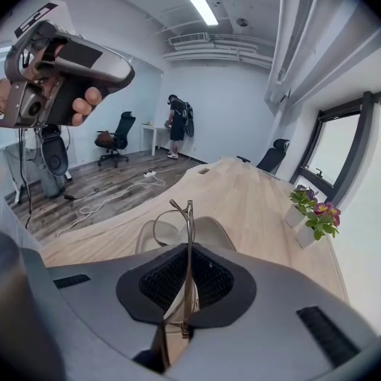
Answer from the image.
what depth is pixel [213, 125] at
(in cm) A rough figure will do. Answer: about 247 centimeters
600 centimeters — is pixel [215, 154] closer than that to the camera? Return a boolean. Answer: true
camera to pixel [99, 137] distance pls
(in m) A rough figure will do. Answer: about 1.68 meters
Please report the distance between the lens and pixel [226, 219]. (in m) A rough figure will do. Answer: about 0.30 meters
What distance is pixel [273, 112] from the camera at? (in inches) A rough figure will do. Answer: about 69 inches
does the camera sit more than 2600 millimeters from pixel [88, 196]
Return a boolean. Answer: false
